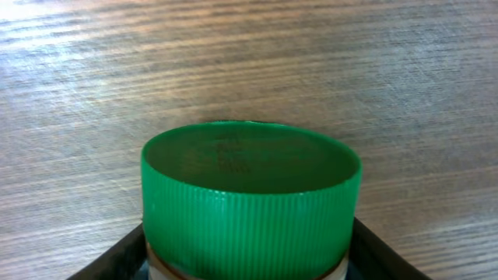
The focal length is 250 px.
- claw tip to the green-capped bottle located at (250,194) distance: 4.2 cm.
